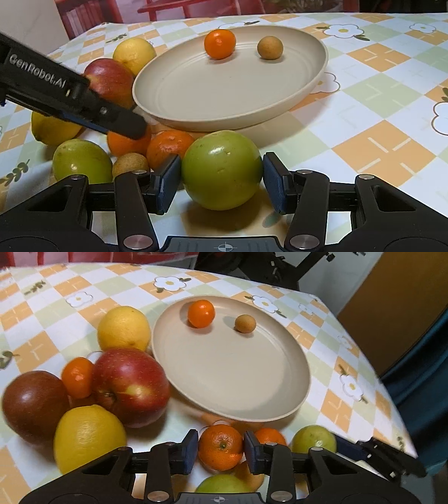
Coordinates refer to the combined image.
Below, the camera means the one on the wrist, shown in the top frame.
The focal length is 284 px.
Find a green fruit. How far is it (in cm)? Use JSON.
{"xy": [222, 177], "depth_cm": 12.5}
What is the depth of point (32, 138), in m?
0.285
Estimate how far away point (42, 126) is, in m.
0.233
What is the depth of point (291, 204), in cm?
9.7
